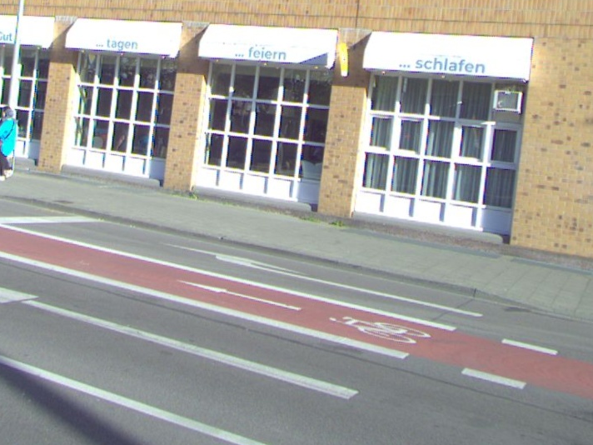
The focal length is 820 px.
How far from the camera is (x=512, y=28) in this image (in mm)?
16392

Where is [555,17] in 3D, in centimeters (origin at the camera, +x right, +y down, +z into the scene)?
(478, -373, 1612)

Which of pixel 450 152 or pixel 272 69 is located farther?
pixel 272 69

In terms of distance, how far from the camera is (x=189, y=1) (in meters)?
18.9

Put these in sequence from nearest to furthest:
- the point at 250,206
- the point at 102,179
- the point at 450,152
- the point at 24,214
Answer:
1. the point at 24,214
2. the point at 450,152
3. the point at 250,206
4. the point at 102,179

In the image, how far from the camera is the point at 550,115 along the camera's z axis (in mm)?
16216

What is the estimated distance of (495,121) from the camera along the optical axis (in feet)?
55.2

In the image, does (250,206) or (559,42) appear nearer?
(559,42)

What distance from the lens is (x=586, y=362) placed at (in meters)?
8.60

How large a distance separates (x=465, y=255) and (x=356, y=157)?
324 cm

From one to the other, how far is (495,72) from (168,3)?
7.69 metres

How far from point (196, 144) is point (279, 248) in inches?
257

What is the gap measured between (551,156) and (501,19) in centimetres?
267

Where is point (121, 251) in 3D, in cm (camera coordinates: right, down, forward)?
(-237, 39, 1097)

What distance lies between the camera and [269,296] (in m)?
9.27

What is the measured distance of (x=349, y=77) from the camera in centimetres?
1757

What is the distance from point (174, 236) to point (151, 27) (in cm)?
738

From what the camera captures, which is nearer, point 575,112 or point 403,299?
point 403,299

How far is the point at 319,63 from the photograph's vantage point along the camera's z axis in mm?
17443

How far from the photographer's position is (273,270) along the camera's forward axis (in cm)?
1159

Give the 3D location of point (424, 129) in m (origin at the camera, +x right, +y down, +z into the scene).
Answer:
(2.54, -1.84, 17.31)

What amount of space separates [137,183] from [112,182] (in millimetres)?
736

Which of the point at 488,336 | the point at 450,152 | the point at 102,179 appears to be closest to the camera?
the point at 488,336
